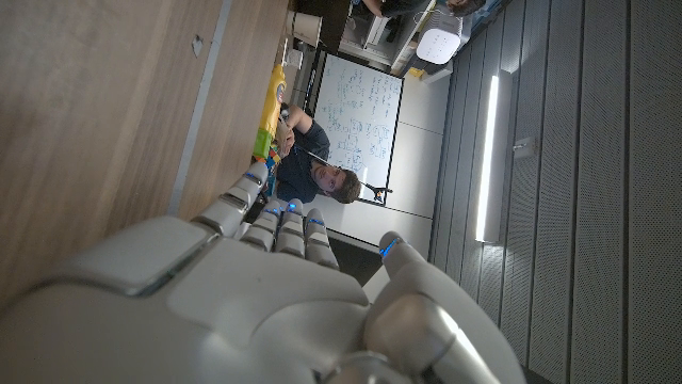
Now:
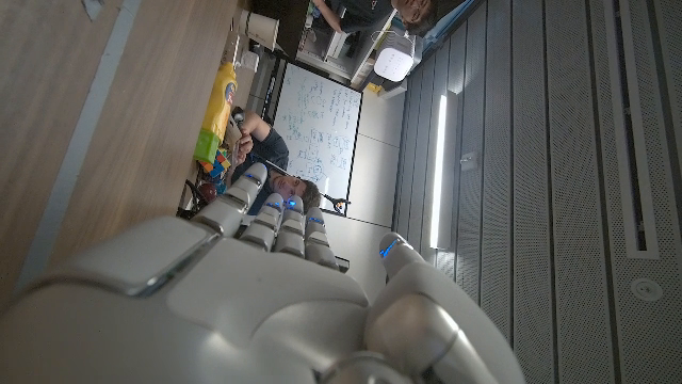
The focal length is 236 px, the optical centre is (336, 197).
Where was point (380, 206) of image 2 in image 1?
[421, 196]
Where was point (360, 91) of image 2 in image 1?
[401, 77]
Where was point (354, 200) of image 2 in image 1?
[394, 189]
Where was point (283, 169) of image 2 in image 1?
[324, 159]
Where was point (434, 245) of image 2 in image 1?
[480, 238]
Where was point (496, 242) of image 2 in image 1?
[553, 237]
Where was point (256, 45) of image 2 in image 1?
[299, 42]
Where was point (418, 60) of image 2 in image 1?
[466, 38]
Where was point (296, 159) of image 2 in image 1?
[336, 150]
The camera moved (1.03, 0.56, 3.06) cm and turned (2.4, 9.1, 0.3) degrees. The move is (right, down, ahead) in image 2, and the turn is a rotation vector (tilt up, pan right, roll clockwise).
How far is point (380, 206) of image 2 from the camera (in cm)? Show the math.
Match in image 1: (421, 196)
Lens distortion: small
With the camera's turn undone = (421, 196) rotated by (-2.4, -9.1, -0.3) degrees = (381, 205)
Shift in x = 381 - 380 = 1 px, too small to triangulate
Depth ≈ 257.4 cm
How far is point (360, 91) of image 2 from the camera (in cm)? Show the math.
Match in image 1: (401, 77)
Lens distortion: small, but non-square pixels can throw off triangulation
Depth ≈ 242.1 cm
